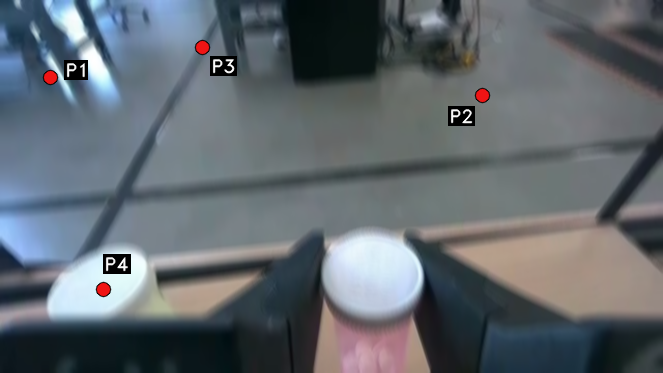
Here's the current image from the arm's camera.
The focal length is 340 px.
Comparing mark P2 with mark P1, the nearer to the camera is mark P2.
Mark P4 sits 0.10 m from the camera.
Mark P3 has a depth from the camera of 3.01 m.
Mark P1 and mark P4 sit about 3.38 m from each other.
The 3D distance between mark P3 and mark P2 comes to 2.41 m.
